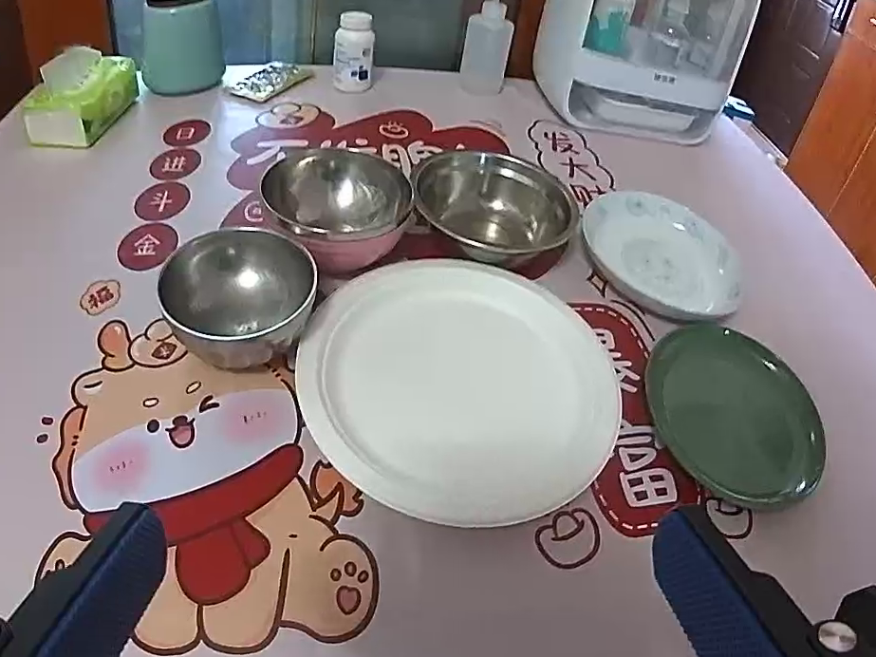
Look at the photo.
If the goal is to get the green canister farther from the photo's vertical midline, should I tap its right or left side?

right

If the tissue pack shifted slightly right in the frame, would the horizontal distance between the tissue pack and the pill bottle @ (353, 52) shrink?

yes

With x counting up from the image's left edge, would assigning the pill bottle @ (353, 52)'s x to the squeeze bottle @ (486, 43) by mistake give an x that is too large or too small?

too small

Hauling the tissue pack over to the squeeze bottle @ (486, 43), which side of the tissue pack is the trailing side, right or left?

left

